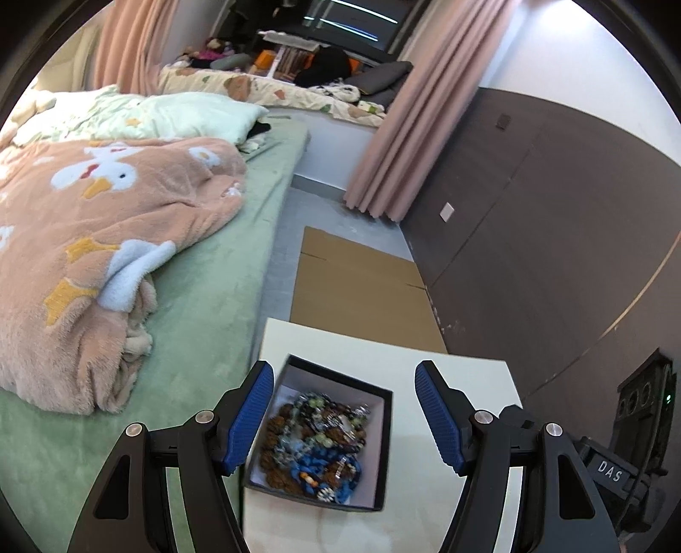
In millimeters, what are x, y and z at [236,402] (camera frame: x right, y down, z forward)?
(-37, 37, 81)

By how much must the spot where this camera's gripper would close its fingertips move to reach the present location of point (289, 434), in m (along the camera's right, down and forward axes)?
(-0.044, 0.080, 0.061)

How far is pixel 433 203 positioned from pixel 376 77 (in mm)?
958

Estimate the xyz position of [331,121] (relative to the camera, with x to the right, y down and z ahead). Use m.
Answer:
(-0.067, -1.008, 1.272)

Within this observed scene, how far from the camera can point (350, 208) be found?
64.87 inches

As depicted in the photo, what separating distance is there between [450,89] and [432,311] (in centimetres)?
122.8

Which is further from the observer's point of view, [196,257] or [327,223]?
[327,223]

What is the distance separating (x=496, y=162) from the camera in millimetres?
937

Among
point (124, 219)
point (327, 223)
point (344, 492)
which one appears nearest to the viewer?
point (344, 492)

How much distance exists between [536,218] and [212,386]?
1.025 metres

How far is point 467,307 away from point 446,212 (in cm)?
56.3

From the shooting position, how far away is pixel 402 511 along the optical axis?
0.190 meters

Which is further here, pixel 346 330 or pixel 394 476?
pixel 346 330

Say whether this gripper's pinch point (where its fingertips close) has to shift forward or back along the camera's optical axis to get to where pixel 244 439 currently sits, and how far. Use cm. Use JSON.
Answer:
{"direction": "back", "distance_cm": 5.7}

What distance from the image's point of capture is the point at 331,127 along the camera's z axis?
1.303m

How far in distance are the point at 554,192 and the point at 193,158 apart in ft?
3.438

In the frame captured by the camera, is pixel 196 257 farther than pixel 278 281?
No

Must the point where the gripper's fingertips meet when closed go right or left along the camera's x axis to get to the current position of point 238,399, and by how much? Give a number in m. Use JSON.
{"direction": "left", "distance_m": 0.037}

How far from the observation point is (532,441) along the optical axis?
61 millimetres

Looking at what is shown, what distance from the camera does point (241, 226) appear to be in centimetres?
40.6

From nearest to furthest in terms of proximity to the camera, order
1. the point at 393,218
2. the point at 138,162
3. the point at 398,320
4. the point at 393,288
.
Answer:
1. the point at 138,162
2. the point at 398,320
3. the point at 393,288
4. the point at 393,218

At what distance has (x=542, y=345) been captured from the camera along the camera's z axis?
2.043 ft

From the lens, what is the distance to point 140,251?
0.212 m

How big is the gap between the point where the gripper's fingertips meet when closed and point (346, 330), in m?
0.795

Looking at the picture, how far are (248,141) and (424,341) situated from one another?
3.182 feet

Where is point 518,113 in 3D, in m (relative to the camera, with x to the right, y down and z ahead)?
(0.817, -0.852, 0.789)

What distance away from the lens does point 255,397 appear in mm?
90
